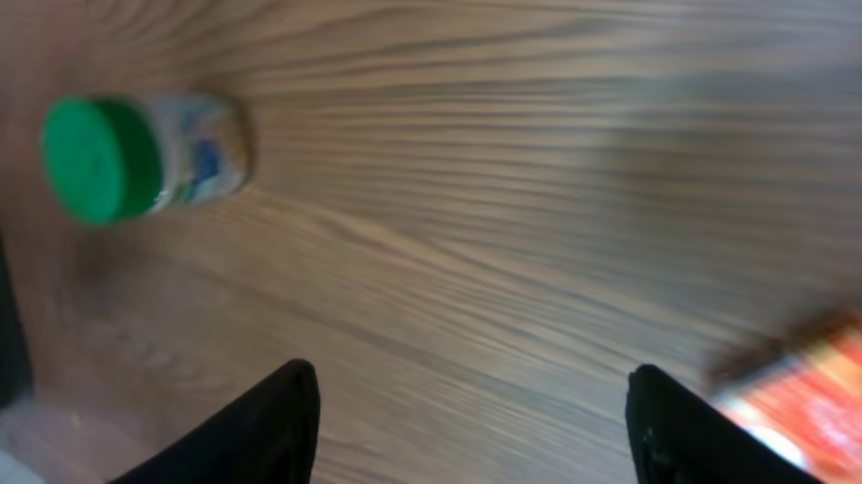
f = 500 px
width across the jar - 62 mm
